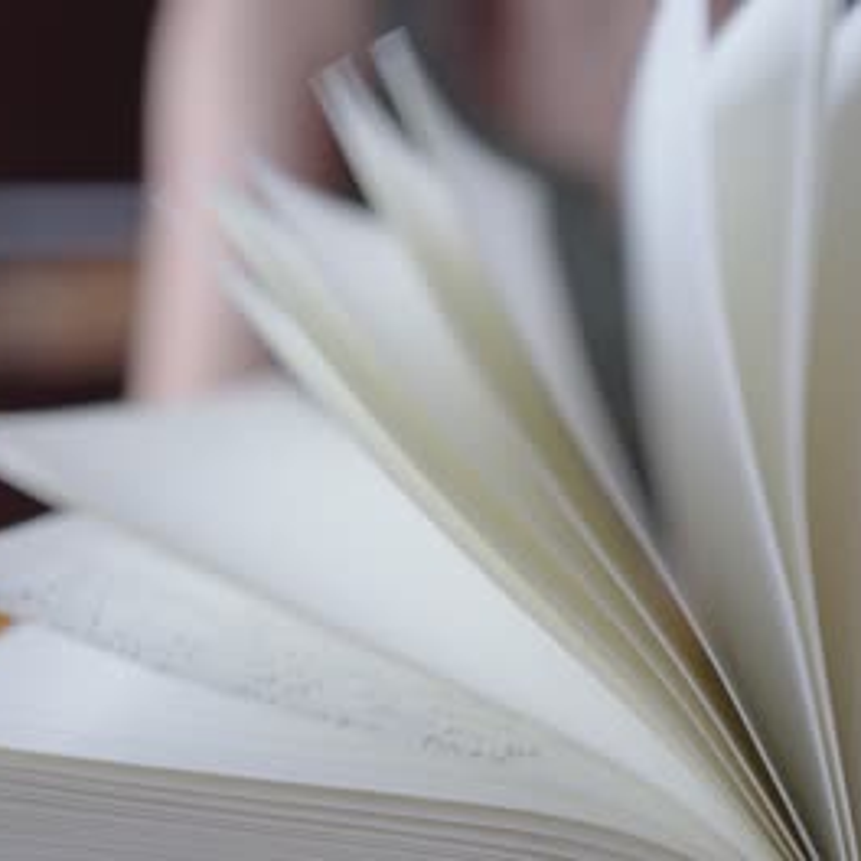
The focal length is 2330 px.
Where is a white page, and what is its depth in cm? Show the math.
Pixel: (552, 363)
Endpoints: (383, 44), (761, 813)
Size in the image = √((761 - 383)² + (813 - 44)²) = 857 px
Physical size ≈ 12.5 cm
Depth = focal length × physical size / size in the image = 2330 × 12.5 / 857 = 34.0 cm
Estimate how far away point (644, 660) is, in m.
0.285
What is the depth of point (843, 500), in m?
0.296
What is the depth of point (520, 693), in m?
0.290
